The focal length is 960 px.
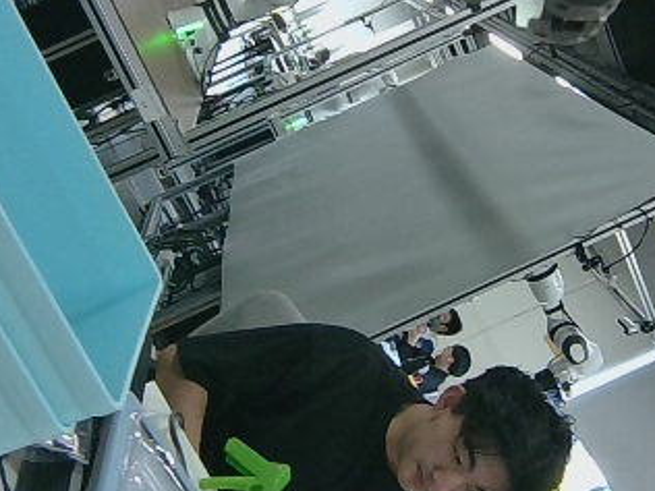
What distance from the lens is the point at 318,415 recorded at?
1364 millimetres

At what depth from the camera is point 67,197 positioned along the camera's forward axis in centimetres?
67.0

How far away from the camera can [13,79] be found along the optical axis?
646mm

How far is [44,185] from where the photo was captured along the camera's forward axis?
0.67 meters

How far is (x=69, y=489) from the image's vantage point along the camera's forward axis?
640mm

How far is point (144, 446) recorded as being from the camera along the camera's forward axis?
76.2cm

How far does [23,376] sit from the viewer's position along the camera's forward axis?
48.9 centimetres

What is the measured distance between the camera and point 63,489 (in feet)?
2.10
